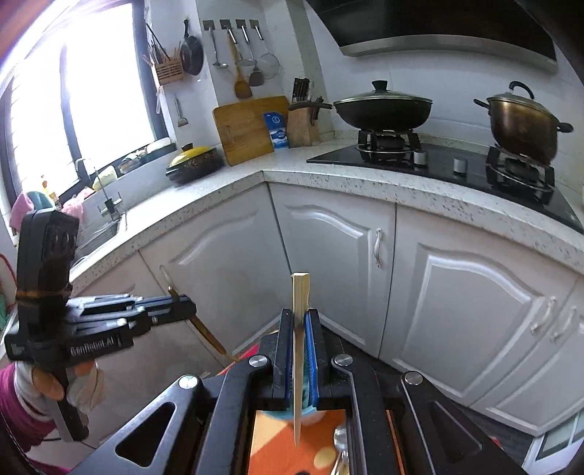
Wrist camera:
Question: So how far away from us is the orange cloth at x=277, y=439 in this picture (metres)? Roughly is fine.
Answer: 0.29 metres

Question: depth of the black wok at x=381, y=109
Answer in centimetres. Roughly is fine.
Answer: 47 centimetres

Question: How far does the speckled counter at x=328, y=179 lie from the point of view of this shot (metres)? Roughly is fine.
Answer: 0.50 metres

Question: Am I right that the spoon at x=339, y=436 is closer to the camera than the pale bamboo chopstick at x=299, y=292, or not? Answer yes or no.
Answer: no

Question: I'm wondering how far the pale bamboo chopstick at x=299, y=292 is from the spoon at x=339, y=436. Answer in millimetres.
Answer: 305 millimetres

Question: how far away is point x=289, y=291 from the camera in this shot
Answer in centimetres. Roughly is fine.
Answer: 101 centimetres

